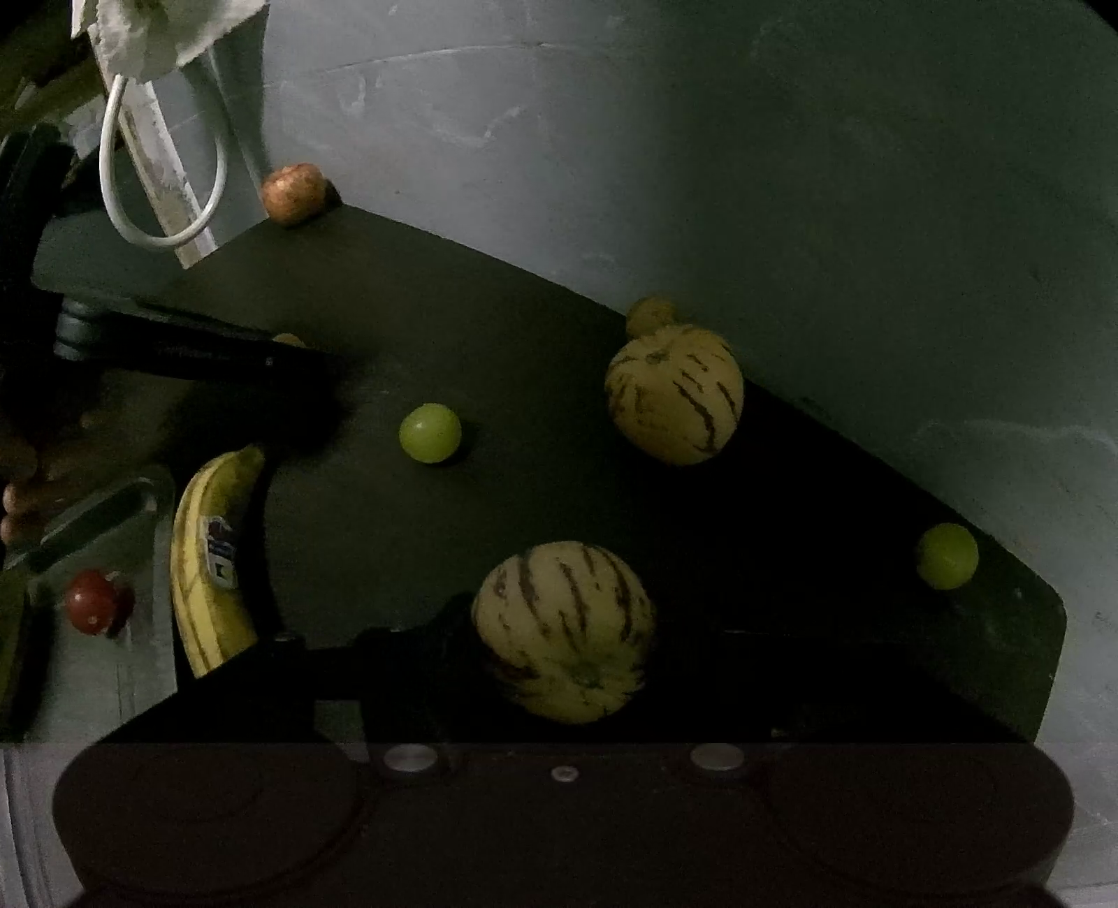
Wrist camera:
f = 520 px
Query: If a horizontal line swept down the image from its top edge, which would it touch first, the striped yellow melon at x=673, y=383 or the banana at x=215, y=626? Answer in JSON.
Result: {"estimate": "the striped yellow melon"}
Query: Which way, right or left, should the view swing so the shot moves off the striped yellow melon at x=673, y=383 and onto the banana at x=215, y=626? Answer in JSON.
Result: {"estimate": "left"}
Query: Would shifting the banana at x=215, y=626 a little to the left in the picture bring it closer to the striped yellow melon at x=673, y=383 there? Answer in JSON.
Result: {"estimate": "no"}
